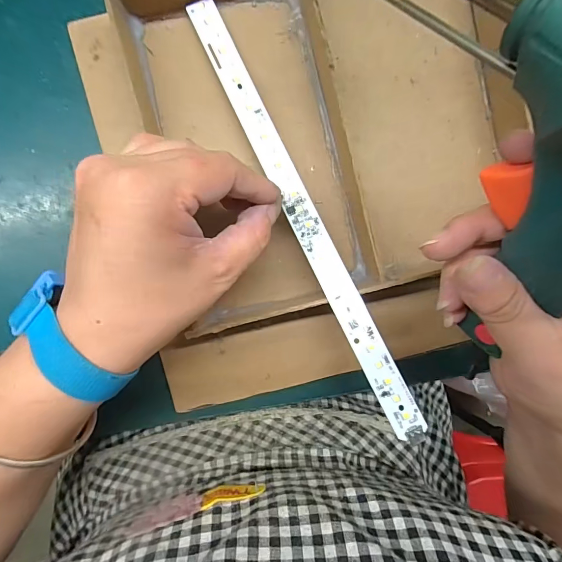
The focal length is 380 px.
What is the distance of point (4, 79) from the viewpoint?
0.248 meters

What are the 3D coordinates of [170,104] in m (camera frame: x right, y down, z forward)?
(-0.071, -0.113, 0.247)

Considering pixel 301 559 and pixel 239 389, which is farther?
pixel 239 389

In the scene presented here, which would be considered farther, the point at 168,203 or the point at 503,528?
the point at 503,528

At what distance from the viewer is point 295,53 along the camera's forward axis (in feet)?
0.811

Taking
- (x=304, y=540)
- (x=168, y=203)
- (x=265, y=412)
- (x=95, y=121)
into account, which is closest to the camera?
(x=168, y=203)

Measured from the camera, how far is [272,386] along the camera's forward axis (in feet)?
0.836

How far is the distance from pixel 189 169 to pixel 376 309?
0.520ft

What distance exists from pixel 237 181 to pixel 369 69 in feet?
0.473

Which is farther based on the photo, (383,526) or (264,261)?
(264,261)

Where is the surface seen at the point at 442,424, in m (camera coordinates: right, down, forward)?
(0.168, 0.149, 0.389)

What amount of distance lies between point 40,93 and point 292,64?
0.163m

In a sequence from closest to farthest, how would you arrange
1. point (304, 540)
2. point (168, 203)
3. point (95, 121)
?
point (168, 203) < point (304, 540) < point (95, 121)

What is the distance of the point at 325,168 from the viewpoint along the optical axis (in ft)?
0.819

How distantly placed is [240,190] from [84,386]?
0.111 m

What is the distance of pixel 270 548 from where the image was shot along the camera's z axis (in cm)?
16.7

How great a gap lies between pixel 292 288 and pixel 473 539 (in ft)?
0.543

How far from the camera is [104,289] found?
0.152 meters

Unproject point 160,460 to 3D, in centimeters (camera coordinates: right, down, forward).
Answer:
(-8.7, 13.0, 27.2)

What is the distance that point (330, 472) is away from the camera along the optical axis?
0.226 metres

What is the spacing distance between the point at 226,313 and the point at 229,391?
5.5 cm

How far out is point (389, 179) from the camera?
0.250 meters

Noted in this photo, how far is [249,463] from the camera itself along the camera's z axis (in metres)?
0.267
